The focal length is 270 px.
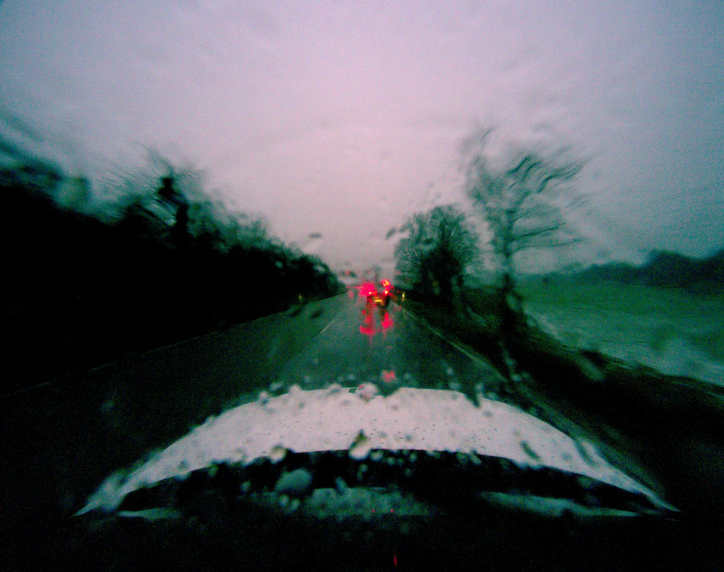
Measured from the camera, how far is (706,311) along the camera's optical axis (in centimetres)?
3363

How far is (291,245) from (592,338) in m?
36.4

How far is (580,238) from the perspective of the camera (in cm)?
993

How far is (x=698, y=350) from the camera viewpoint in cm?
1598

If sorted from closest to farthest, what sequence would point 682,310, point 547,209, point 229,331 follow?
point 229,331, point 547,209, point 682,310

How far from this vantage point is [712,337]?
19581 mm

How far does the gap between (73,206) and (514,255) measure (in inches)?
647

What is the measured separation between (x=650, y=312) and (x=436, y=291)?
2706 cm

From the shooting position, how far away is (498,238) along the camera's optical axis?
11518 mm

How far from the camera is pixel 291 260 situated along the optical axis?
124 ft

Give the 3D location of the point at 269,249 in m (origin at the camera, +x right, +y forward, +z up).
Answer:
(-10.73, 29.83, 3.80)

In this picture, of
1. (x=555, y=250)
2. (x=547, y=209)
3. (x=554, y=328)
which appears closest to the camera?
(x=555, y=250)

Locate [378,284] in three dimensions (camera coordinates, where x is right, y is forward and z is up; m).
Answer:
(0.83, 19.41, -0.02)

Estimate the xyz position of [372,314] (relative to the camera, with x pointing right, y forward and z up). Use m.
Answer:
(0.37, 18.97, -2.06)

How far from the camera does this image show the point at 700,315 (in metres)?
30.4

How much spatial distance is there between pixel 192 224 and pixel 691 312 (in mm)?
53076

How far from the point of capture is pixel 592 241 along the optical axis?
968 cm

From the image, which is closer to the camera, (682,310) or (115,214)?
(115,214)

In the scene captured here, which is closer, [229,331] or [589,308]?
[229,331]

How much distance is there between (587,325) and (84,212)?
119 ft

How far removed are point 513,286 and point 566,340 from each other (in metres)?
12.8

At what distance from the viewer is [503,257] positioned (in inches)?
443

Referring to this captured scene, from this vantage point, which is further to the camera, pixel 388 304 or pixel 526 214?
pixel 388 304
